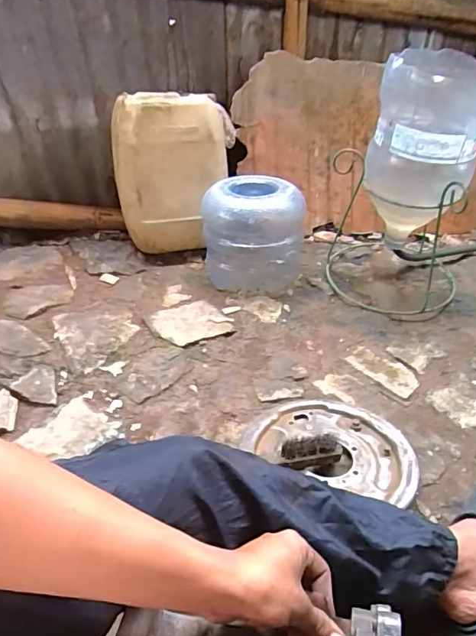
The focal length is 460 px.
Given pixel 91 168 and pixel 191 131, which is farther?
pixel 91 168

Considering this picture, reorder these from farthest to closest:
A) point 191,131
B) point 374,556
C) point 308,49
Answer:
point 308,49
point 191,131
point 374,556

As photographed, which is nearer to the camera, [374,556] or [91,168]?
[374,556]

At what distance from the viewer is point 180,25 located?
3.892 ft

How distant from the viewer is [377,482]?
74.0 cm

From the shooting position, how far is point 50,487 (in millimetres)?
321

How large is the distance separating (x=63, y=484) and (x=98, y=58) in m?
1.189

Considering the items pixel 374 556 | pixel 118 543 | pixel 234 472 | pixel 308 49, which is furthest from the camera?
pixel 308 49

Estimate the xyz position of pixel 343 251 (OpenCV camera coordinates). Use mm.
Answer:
(313, -194, 1354)

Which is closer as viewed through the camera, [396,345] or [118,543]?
[118,543]

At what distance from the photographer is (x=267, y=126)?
132.1 cm

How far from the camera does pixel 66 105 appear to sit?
1.270 meters

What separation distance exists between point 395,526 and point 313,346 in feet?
1.721

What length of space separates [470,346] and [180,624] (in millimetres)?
891

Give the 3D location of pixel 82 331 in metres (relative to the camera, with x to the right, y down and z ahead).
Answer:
(-0.346, 0.031, 1.052)

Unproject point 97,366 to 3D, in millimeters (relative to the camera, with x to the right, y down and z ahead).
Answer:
(-298, 104, 995)

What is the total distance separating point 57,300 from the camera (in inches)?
45.60

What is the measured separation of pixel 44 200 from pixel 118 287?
0.382m

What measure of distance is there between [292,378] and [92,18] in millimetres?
971

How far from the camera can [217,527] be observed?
1.460ft

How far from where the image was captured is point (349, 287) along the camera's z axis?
1221mm

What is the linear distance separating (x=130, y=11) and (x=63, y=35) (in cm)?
17.0

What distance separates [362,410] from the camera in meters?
0.885
